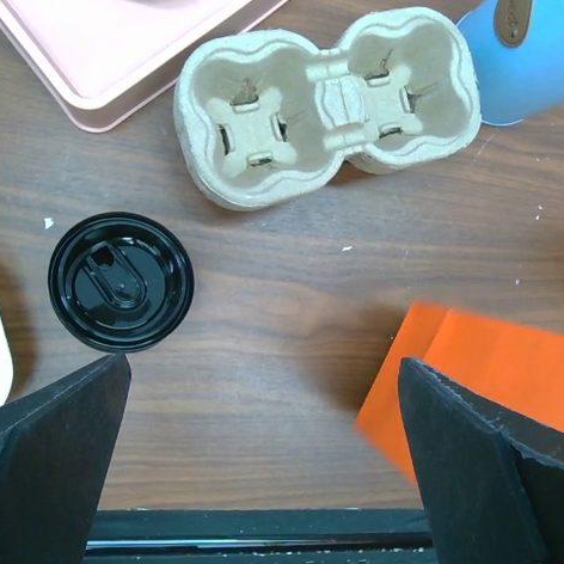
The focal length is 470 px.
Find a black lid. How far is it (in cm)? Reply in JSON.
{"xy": [121, 277], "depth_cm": 31.1}
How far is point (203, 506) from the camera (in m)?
0.380
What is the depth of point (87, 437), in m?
0.117
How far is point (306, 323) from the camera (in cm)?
39.2
